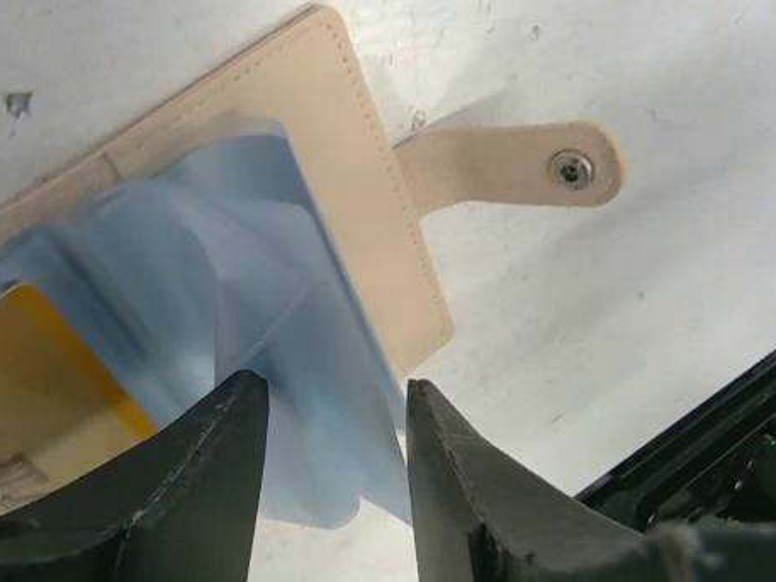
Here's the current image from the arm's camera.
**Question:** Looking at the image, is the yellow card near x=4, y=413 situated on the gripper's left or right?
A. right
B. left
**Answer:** B. left

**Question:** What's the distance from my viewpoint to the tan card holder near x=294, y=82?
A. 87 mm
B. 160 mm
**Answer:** B. 160 mm

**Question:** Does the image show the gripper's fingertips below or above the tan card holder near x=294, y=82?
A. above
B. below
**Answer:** B. below

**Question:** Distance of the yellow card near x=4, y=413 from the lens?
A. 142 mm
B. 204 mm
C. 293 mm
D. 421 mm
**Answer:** A. 142 mm

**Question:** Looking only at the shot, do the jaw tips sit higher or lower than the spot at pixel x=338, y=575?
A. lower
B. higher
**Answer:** B. higher

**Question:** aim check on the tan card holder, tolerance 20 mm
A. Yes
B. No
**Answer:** B. No

